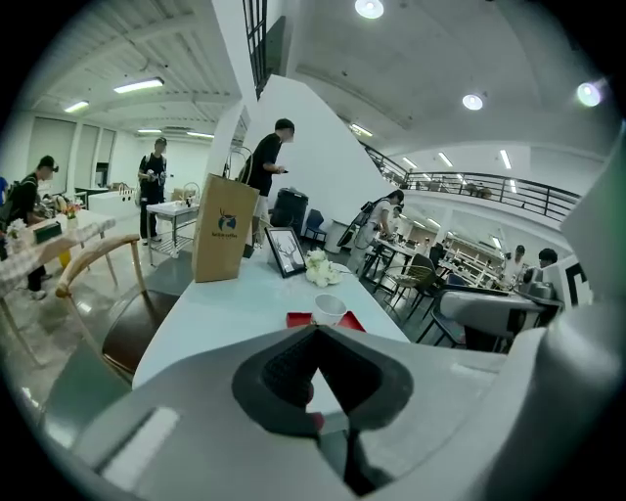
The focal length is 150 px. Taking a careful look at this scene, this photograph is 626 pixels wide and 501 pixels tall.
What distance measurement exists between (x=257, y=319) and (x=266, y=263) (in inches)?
11.22

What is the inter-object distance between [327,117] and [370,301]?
370.3cm

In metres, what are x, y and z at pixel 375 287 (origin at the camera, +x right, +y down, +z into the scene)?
(0.961, 0.554, 2.222)

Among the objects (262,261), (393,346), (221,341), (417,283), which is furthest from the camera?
(417,283)

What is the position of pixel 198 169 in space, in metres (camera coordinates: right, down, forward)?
(-3.108, -2.211, 3.040)

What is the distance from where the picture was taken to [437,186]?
3.497 m

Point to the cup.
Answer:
(328, 309)

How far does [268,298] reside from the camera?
0.388m

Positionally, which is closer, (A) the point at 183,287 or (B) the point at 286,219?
(A) the point at 183,287

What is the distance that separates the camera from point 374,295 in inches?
80.62

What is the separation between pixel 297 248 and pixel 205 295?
39.1 cm

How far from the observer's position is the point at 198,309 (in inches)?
10.40

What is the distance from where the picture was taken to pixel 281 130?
123.5cm

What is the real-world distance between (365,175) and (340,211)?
1.078 meters

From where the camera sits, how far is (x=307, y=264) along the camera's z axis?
55.6cm

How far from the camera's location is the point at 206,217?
0.283 meters

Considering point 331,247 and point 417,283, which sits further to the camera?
point 331,247

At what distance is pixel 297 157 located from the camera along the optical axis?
2736 millimetres
